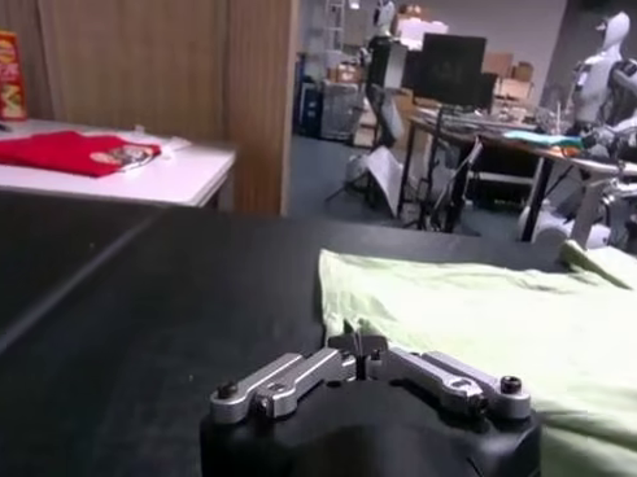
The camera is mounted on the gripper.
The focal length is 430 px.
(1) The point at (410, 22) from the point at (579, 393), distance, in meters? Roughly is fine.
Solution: 7.1
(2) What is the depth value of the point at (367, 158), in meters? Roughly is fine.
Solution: 3.2
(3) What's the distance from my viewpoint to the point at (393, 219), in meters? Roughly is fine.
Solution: 3.2
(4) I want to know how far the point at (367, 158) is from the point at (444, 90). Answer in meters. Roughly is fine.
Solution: 1.1
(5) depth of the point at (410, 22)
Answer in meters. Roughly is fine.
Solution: 6.4
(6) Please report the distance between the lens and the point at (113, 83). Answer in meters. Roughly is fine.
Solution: 1.3
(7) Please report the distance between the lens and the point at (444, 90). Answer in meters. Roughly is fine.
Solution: 2.1
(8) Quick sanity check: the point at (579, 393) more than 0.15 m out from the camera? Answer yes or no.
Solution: Yes.
